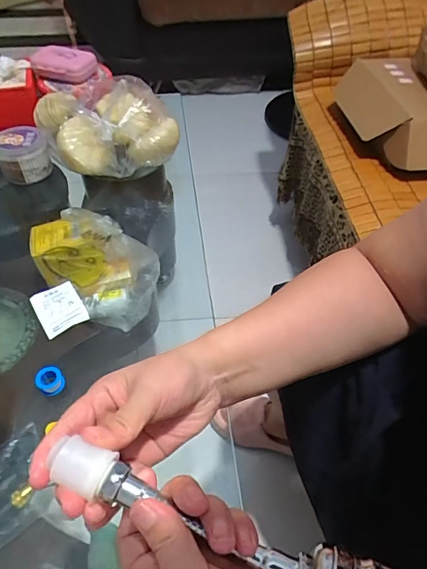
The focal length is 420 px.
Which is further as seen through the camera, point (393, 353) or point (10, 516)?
point (10, 516)

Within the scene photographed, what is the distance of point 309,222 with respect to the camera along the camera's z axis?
979mm

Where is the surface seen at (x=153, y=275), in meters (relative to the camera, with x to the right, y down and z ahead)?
(-0.100, -0.015, 0.703)

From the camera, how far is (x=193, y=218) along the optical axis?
3.830ft

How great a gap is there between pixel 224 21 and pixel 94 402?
175.2 centimetres

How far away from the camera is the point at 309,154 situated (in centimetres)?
96.1

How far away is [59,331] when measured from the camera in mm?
468

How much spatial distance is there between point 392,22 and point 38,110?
0.765m

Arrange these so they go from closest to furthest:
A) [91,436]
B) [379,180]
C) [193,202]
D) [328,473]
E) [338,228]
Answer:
[91,436] → [328,473] → [379,180] → [338,228] → [193,202]

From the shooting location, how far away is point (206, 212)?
1.497 meters

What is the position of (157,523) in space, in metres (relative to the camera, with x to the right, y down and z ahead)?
(-0.030, 0.126, 0.223)

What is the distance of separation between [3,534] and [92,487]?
344mm

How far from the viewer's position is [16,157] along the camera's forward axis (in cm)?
60.0

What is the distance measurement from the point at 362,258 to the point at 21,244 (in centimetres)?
60.7

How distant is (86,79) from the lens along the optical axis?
0.770 meters

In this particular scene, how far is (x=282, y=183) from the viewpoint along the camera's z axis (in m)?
1.089

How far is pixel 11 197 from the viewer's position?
0.667 m

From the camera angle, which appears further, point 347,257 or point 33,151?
point 33,151

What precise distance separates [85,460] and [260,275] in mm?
1426

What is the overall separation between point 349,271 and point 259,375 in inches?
4.92

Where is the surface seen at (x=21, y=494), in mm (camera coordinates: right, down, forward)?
(-230, 253, 509)

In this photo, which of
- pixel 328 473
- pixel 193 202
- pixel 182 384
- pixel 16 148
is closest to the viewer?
pixel 182 384

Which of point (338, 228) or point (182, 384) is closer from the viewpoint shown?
point (182, 384)
